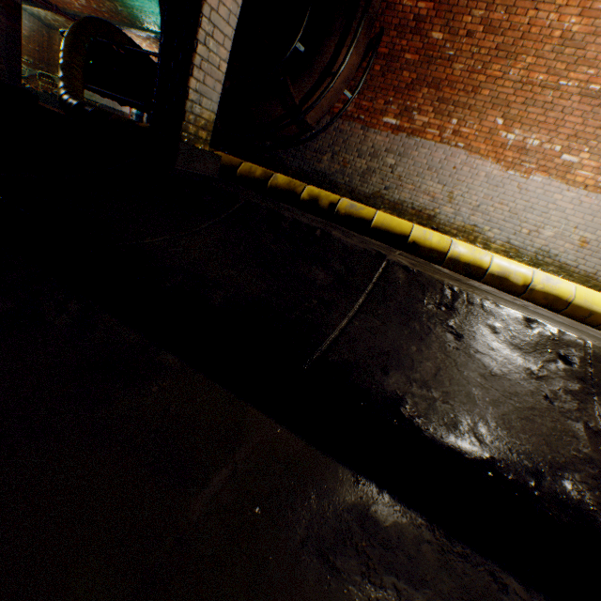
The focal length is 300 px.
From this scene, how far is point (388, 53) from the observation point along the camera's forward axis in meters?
6.08

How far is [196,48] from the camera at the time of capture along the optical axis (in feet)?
8.66

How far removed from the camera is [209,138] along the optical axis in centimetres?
321

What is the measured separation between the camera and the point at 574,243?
5.73 m

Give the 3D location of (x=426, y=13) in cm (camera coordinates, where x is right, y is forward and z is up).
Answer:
(228, 542, 518)

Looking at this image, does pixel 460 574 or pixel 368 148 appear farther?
pixel 368 148

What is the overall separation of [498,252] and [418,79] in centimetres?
387

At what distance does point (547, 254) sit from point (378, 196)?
11.7 ft

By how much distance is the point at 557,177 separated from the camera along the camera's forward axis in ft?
18.4

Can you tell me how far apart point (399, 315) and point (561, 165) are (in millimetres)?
6208

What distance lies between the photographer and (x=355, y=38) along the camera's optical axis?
5.18 m

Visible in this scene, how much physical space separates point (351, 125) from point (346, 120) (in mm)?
157

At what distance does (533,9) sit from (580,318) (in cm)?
496

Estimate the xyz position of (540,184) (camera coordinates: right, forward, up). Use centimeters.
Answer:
(458, 573, 221)

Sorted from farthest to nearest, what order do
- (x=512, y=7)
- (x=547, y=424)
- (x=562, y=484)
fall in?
(x=512, y=7)
(x=547, y=424)
(x=562, y=484)

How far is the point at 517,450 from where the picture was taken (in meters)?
1.14

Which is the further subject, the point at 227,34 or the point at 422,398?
the point at 227,34

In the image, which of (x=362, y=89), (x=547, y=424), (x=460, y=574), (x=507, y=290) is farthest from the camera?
(x=362, y=89)

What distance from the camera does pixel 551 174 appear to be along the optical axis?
5633 millimetres

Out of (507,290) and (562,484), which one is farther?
(507,290)

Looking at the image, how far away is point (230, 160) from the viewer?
163 inches

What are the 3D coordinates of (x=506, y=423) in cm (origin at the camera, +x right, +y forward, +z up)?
(87, 127, -52)

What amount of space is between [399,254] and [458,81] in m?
5.41
